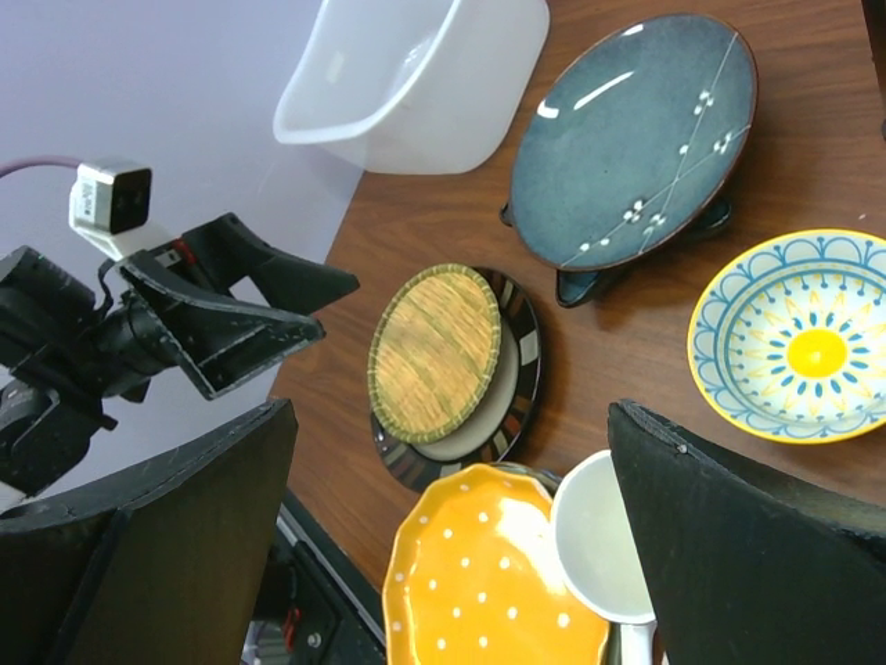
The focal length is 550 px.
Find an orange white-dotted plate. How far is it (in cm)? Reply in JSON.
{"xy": [475, 592], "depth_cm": 39.6}
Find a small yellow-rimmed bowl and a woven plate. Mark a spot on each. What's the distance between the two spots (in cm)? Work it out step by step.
Small yellow-rimmed bowl: pixel (785, 338), depth ≈ 33.7 cm
Woven plate: pixel (438, 333), depth ≈ 54.5 cm
Gap in the image plane ≈ 22.3 cm
Depth gap = 54.5 - 33.7 = 20.8 cm
Distance = √(gap in the image plane² + depth gap²) = √(22.3² + 20.8²) = 30.5 cm
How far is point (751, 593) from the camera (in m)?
0.077
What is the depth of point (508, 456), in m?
0.474
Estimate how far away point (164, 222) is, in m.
0.701
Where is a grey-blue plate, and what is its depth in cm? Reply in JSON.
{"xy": [634, 139], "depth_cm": 42.8}
